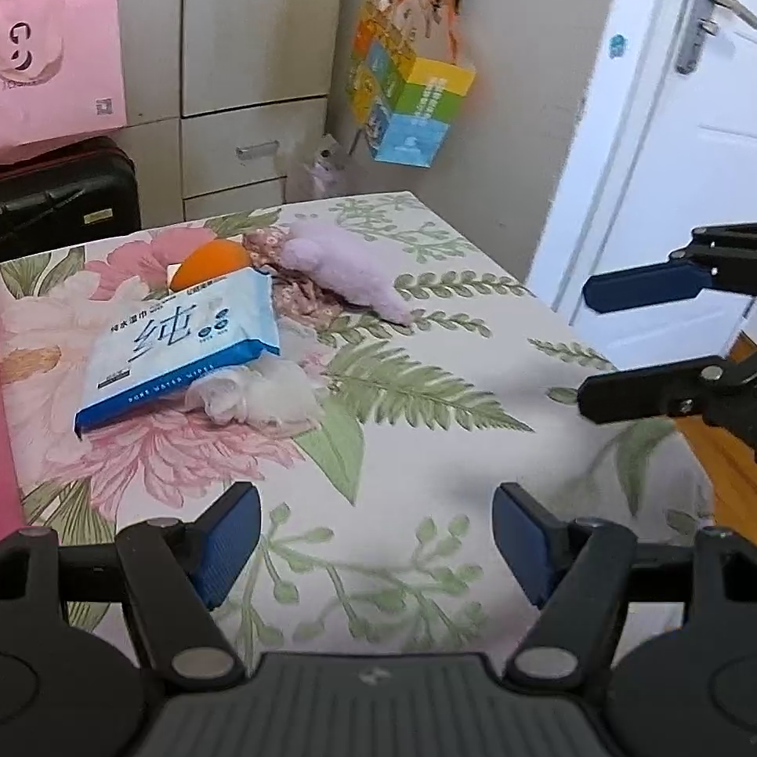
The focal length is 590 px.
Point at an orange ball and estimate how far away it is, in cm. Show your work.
Location: (211, 261)
Endpoints: (173, 273), (246, 248)
Size in the image = √((246 − 173)² + (273 − 248)²) = 77 px
Real size ≈ 4.9 cm
Depth = focal length × real size ÷ size in the image = 590 × 4.9 ÷ 77 = 37.5 cm
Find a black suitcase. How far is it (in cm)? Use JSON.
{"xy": [53, 199], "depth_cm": 76.3}
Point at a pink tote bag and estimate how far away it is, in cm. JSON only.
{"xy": [30, 70], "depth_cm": 69.7}
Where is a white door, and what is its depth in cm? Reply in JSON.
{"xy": [724, 108], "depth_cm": 80.0}
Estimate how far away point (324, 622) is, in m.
0.249
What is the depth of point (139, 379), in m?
0.290
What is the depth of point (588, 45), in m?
0.644
